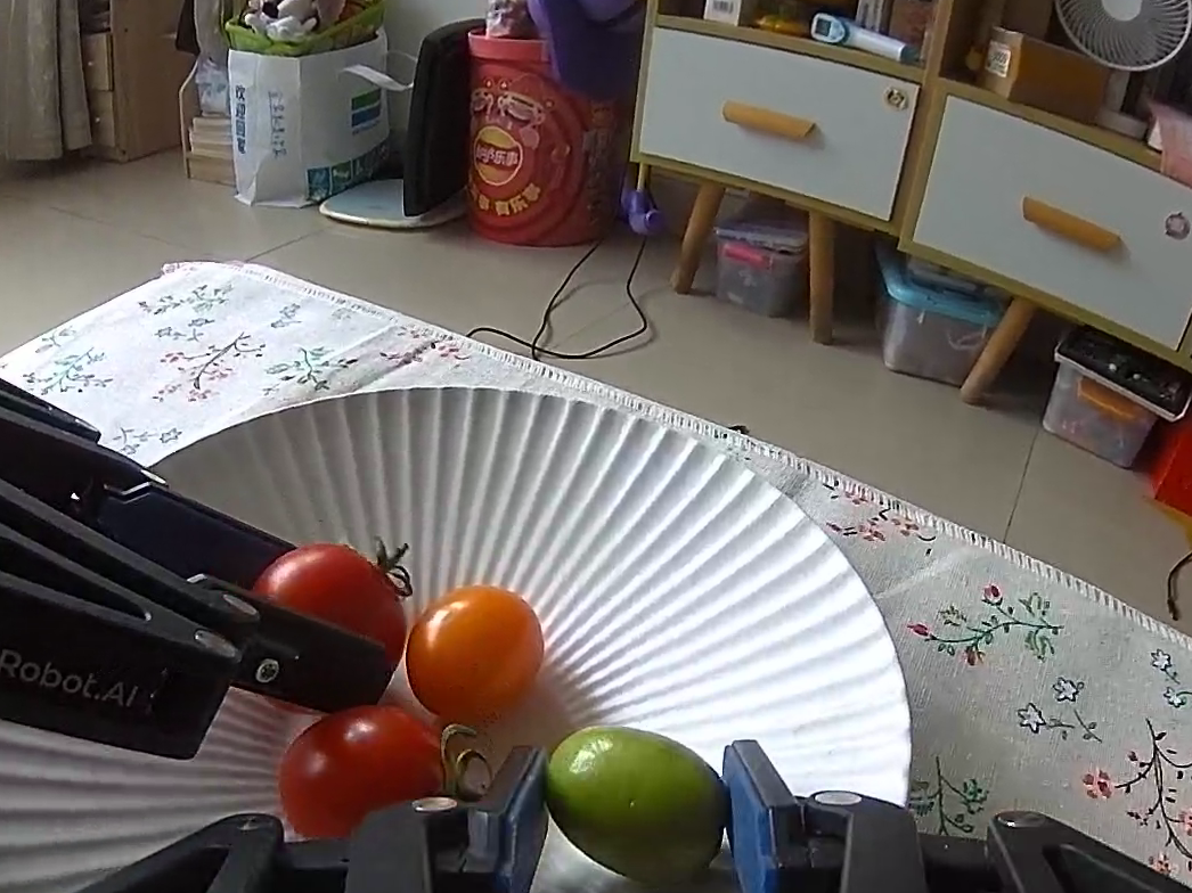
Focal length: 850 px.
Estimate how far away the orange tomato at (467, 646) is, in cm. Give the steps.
Real span ≈ 2.9 cm
Opposite edges: (429, 608), (521, 700)
Span in the image = sqrt((521 - 429)^2 + (700 - 608)^2) = 130 px
Depth = focal length * real span / span in the image = 850 * 2.9 / 130 = 19.0 cm
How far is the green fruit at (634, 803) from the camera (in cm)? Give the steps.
Real span ≈ 2.4 cm
Opposite edges: (612, 870), (657, 736)
Span in the image = sqrt((657 - 612)^2 + (870 - 736)^2) = 141 px
Depth = focal length * real span / span in the image = 850 * 2.4 / 141 = 14.5 cm
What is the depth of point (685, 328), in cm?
110.5
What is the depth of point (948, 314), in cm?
100.6
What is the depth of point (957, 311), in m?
0.998
